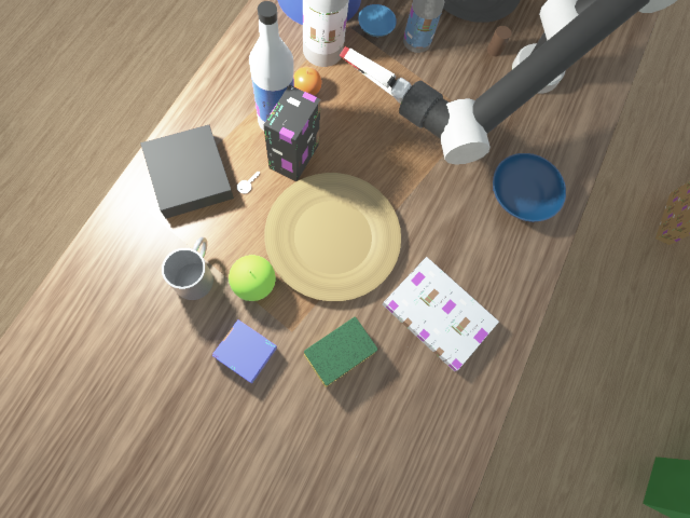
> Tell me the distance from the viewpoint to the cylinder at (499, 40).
roughly 111.5 centimetres
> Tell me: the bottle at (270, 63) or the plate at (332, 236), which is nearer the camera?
the bottle
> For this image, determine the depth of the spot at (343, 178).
roughly 102.3 centimetres
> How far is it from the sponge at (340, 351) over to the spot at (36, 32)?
roughly 185.3 centimetres
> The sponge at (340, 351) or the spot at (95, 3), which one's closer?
the sponge at (340, 351)
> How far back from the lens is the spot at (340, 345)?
roughly 89.7 centimetres
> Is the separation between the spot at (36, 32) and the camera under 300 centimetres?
yes
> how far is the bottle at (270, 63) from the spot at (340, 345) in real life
roughly 49.4 centimetres
